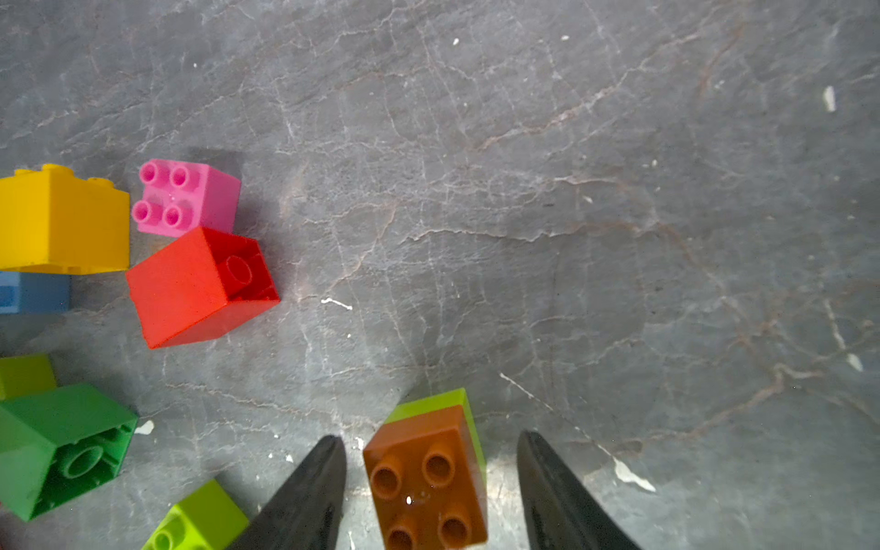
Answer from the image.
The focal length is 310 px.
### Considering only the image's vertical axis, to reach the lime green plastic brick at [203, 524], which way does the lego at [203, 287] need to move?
Down.

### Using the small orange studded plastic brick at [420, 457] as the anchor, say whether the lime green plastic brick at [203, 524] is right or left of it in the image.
Left.

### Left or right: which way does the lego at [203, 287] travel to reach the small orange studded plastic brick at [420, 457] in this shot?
Right.

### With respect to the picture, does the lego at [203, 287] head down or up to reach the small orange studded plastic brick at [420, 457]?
Down.

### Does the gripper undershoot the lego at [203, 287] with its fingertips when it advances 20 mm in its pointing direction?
Yes.

